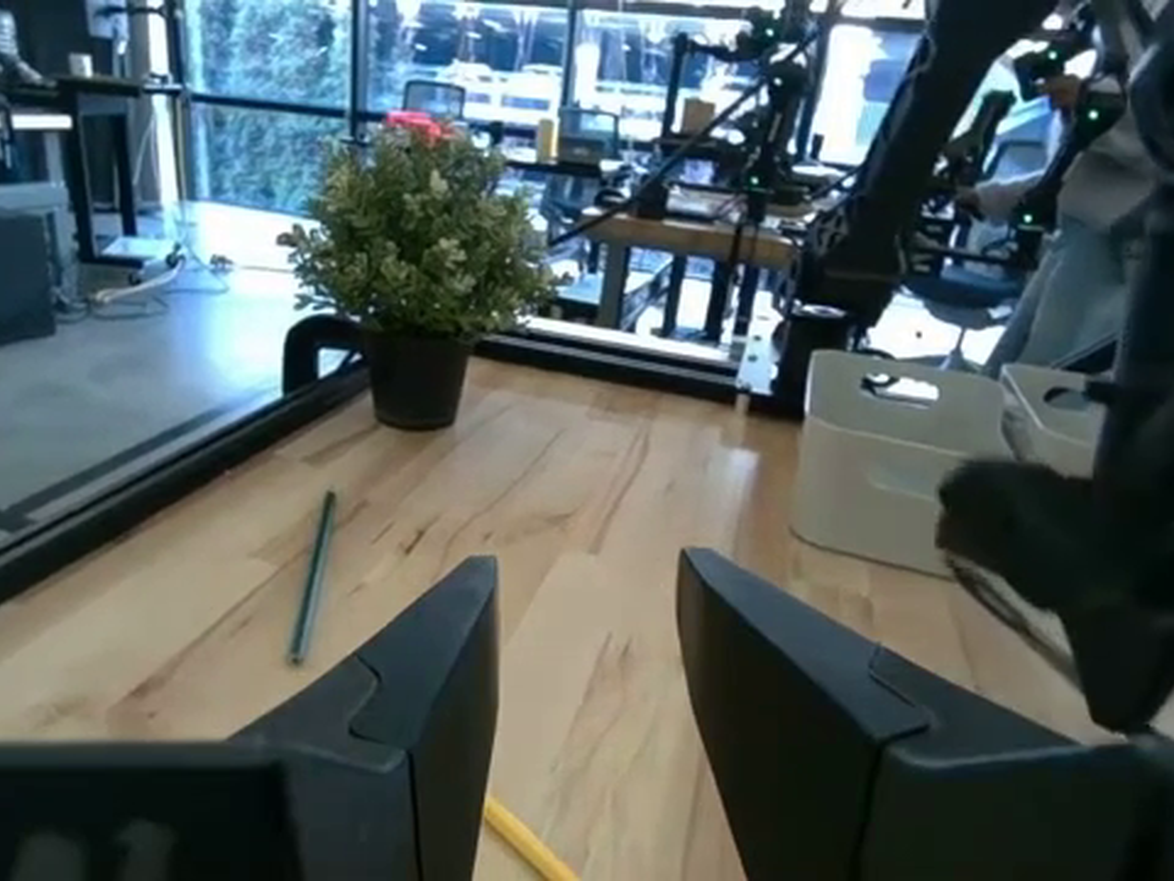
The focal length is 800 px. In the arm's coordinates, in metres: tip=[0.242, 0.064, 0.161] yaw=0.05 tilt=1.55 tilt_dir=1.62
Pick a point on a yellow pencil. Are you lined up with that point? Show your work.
Yellow pencil: at (507, 823)
Spot straight below the gripper: below the image
Offset right in the image: about 0.007 m
Offset up in the image: about 0.121 m
Image right, in the arm's axes = (cos(yaw), sin(yaw)) = (cos(0.05), sin(0.05)) = (0.999, 0.050)
Image up, in the arm's axes = (-sin(yaw), cos(yaw)) = (-0.050, 0.999)
Move = offset right * image right + offset up * image up = 0.007 * (0.999, 0.050) + 0.121 * (-0.050, 0.999) = (0.001, 0.121) m
New position = tip + move = (0.242, 0.064) + (0.001, 0.121) = (0.243, 0.185) m
Distance to move = sqrt(0.001^2 + 0.121^2) = 0.121 m
Lined up (within 0.02 m)? 0.121 >= 0.02, so no
